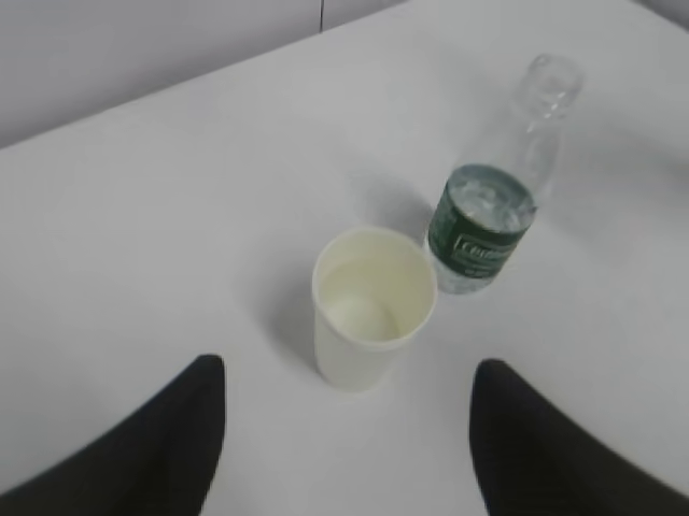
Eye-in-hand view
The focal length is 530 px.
Input: Say the depth of the cup at (374, 287).
Output: about 13.6 inches
Input: How long is the cup at (374, 287) in reality?
Output: about 3.8 inches
Input: Grasp planning: width of the cup at (374, 287)?
Output: about 2.6 inches
Input: Give me the depth of the bottle at (493, 194).
Output: about 13.1 inches
